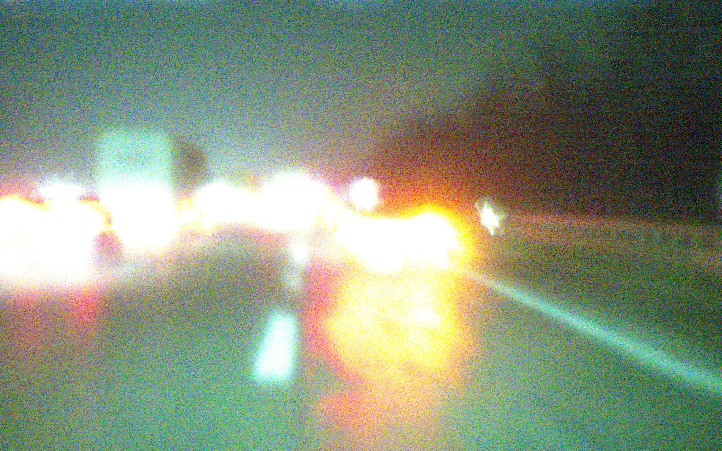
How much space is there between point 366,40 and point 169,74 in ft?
12.1

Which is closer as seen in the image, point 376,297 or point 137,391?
point 137,391

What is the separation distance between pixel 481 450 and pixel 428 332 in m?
16.1

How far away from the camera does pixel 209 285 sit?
2380 centimetres

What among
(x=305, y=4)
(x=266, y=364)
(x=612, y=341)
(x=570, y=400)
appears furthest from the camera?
(x=305, y=4)

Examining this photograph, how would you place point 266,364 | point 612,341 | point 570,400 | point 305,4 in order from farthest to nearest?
point 305,4, point 612,341, point 266,364, point 570,400

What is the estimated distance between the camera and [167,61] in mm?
23675

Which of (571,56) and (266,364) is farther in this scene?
(571,56)

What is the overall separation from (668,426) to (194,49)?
53.1 ft

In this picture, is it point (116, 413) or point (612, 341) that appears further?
point (612, 341)

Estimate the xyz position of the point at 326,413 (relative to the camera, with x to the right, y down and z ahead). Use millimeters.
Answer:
(-235, 1384, 9319)

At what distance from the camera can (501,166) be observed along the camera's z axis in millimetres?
24125

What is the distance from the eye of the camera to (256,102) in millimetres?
23813

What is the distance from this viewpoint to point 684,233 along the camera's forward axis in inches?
935

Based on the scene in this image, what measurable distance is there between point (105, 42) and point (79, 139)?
1831mm

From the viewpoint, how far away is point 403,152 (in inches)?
943

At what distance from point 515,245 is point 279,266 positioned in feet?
14.5

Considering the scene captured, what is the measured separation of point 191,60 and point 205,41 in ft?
1.43

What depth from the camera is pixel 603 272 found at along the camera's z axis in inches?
945

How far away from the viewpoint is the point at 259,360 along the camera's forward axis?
1238 centimetres

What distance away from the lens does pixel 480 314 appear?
2385 centimetres

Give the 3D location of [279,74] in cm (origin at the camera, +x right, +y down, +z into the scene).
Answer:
(-145, -269, 2382)

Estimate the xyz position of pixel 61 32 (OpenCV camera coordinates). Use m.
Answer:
(-5.42, -3.43, 23.53)
